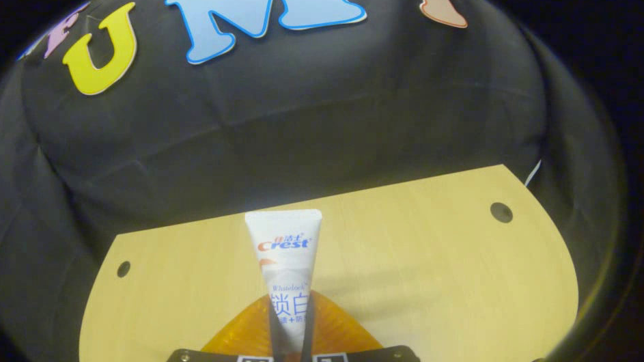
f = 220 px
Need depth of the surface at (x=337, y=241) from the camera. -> Approximately 0.338 meters.
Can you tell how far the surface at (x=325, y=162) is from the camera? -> Approximately 0.456 meters.
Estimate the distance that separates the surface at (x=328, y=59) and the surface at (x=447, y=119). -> Approximately 0.272 meters.
